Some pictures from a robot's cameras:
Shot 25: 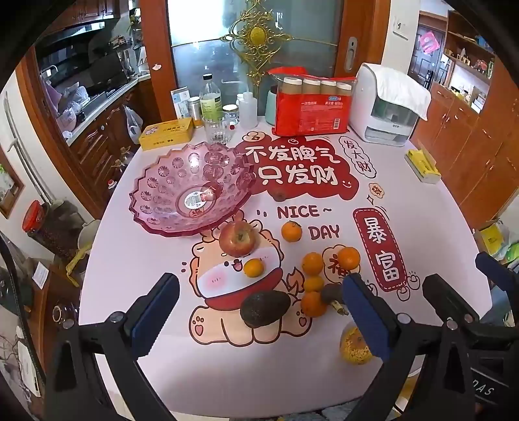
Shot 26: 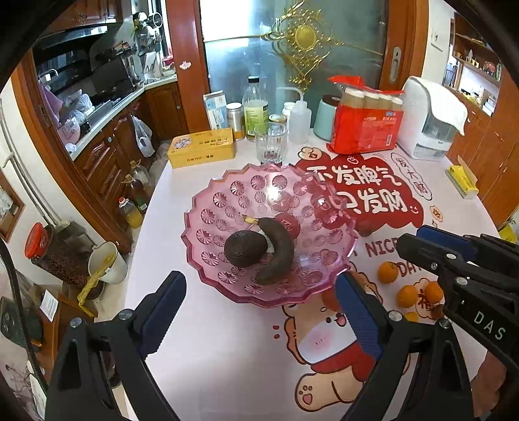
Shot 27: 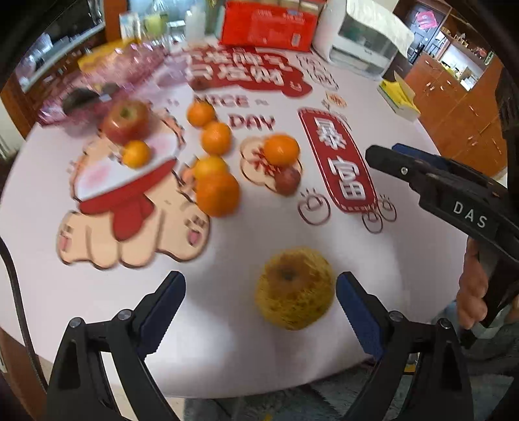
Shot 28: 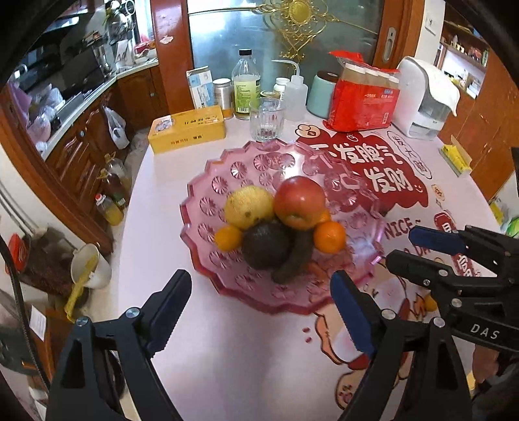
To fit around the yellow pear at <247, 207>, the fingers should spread 4.8 cm.
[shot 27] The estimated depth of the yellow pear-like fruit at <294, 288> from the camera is 14.0 cm.
